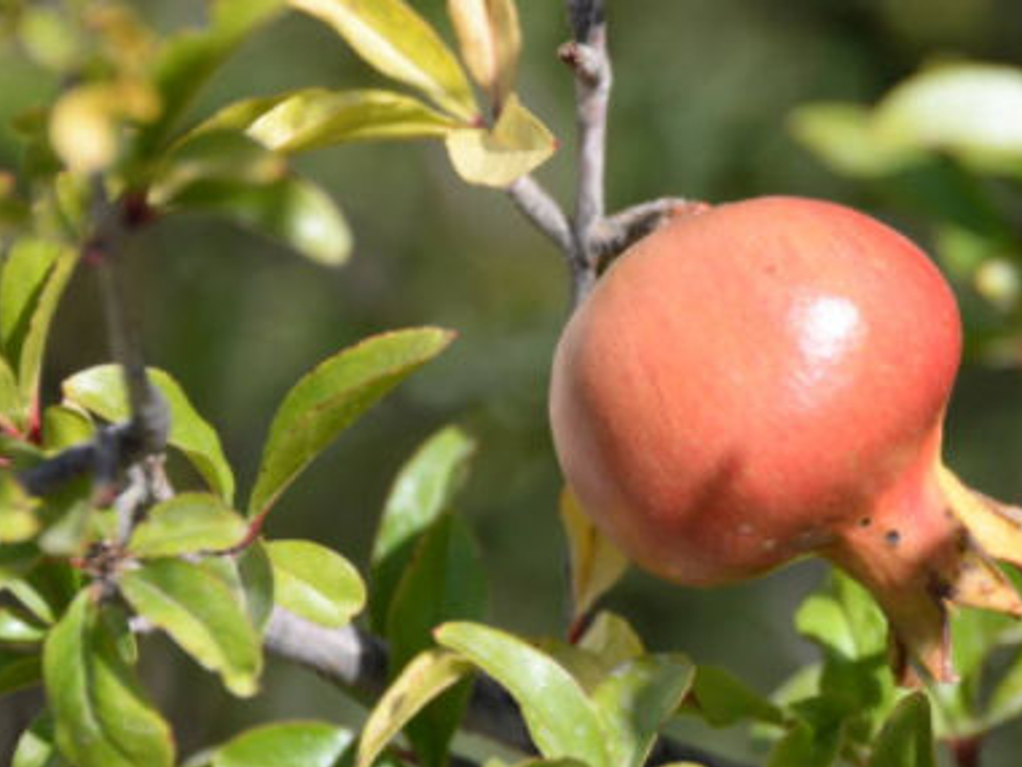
object width the pomegranate calyx	0.030 meters.
